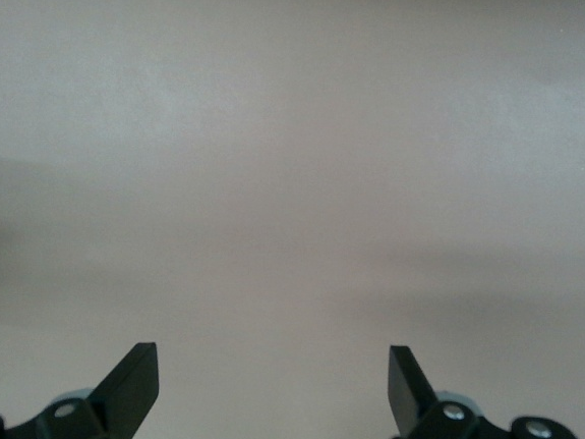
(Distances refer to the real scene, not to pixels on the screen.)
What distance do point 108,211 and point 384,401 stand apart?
1.655 feet

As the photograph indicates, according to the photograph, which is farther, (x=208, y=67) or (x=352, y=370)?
(x=352, y=370)

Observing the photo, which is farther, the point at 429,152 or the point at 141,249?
the point at 141,249

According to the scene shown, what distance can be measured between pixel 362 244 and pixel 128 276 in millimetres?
349

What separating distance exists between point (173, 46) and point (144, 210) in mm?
233

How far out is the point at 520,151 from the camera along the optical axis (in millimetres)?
542

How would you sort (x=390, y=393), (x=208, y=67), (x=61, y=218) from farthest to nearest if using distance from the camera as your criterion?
1. (x=61, y=218)
2. (x=208, y=67)
3. (x=390, y=393)

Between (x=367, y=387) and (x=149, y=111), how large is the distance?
0.521 metres

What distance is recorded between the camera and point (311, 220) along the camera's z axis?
569 millimetres

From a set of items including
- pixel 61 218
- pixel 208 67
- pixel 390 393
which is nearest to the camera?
pixel 390 393

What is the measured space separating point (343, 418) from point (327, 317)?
16.7 centimetres

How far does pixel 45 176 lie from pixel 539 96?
711 mm

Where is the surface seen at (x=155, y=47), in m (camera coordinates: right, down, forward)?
(-0.189, -0.237, 0.540)

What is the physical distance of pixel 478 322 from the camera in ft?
1.911

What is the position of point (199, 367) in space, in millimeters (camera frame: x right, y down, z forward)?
(-141, 226, 610)

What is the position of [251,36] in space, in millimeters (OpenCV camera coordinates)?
(-55, -251, 533)

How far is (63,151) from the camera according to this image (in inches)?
22.32

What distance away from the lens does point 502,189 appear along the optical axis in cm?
55.2

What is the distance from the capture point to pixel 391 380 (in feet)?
0.468

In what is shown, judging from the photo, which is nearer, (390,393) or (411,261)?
(390,393)

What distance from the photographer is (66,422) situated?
10.4 cm

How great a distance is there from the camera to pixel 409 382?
0.120 metres

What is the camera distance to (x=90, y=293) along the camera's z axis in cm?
59.9
